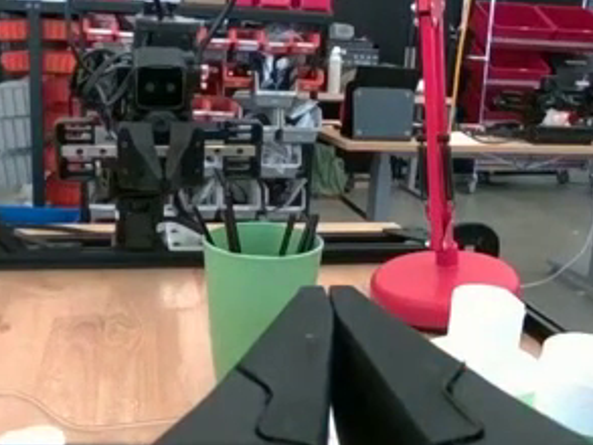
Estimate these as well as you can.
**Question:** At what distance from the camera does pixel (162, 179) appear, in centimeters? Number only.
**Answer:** 54.5

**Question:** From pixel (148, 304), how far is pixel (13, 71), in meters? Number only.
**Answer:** 2.173

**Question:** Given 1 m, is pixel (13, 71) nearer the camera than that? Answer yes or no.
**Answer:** No

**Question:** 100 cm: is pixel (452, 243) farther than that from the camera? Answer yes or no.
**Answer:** No

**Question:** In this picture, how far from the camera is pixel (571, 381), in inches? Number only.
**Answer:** 8.8

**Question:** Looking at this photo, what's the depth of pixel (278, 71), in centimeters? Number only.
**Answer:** 223.2

